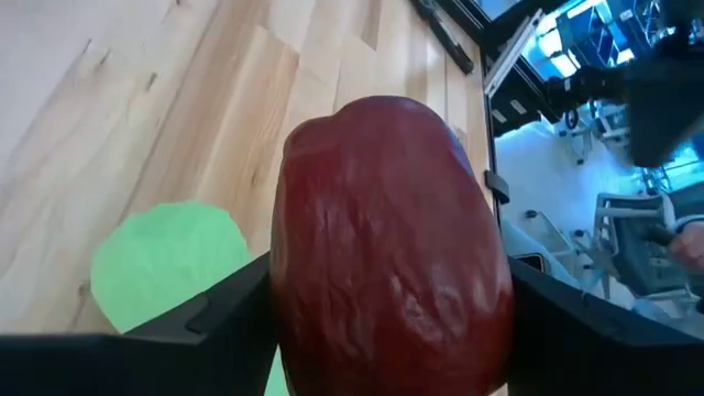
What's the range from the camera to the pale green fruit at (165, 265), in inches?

5.7 in

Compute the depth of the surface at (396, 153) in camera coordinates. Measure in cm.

8.0 cm

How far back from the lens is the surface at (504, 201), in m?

0.513 m

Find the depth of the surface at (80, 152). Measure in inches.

7.5 in

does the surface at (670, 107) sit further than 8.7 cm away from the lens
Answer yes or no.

yes

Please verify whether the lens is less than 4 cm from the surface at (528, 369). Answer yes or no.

no

